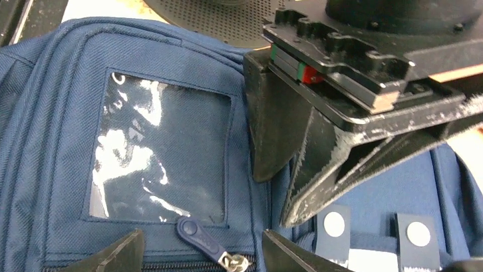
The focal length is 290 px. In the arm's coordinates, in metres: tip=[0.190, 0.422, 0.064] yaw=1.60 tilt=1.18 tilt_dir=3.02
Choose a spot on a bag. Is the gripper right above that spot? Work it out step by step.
Bag: pixel (85, 133)
Spot straight below the gripper: (202, 234)
Gap right in the image ≈ -0.063 m
Gap up in the image ≈ 0.046 m
Image right, in the arm's axes = (cos(yaw), sin(yaw)) = (cos(1.60), sin(1.60)) = (-0.029, 1.000)
Image up, in the arm's axes = (-sin(yaw), cos(yaw)) = (-1.000, -0.029)
Move = gap right × image right + gap up × image up = -0.063 × (-0.029, 1.000) + 0.046 × (-1.000, -0.029) = (-0.044, -0.064) m
New position = tip + move = (0.190, 0.422) + (-0.044, -0.064) = (0.146, 0.358) m
Length of the move = √((-0.044)² + (-0.064)²) = 0.078 m
Lined up (within 0.02 m)? 0.078 ≥ 0.02, so no
